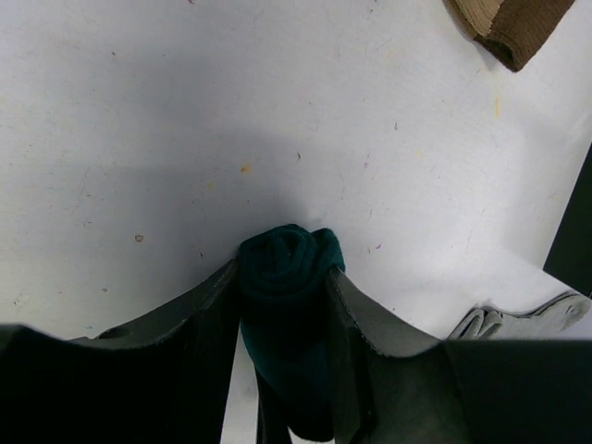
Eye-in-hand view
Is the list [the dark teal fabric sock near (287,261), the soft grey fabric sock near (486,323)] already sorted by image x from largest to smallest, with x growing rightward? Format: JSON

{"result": "no"}

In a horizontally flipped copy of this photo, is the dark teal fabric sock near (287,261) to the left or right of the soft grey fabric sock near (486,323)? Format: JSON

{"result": "right"}

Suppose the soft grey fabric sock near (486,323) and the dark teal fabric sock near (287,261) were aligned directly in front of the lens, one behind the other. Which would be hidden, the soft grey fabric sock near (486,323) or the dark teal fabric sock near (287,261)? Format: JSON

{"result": "the soft grey fabric sock"}

